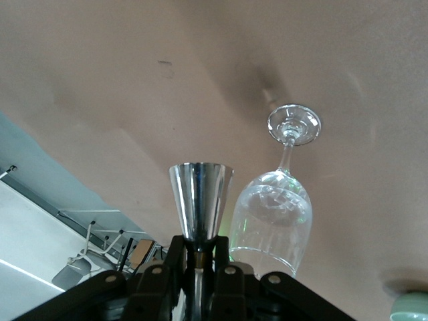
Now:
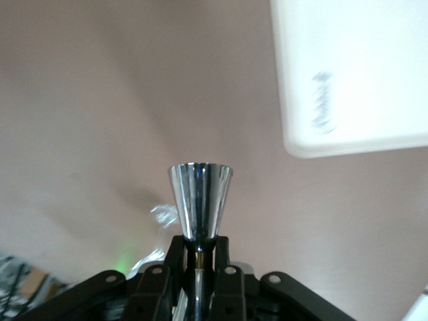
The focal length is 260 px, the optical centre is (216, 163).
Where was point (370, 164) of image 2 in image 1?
out of view
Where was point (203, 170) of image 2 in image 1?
moved
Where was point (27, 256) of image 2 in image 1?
[124, 207]
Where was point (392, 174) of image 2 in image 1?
out of view
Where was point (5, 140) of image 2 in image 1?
[81, 9]
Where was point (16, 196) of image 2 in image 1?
[105, 116]
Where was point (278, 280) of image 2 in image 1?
on the gripper
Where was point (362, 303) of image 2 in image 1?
out of view
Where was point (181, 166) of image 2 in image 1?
moved
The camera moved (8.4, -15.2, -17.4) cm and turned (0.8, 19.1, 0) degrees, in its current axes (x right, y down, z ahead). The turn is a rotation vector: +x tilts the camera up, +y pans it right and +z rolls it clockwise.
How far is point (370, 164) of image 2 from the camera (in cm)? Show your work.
Same point in image 1: out of view, so can't triangulate
Depth ≈ 37.1 cm
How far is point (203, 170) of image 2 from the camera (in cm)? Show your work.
Same point in image 1: it moved, so can't triangulate
Depth ≈ 13.9 cm
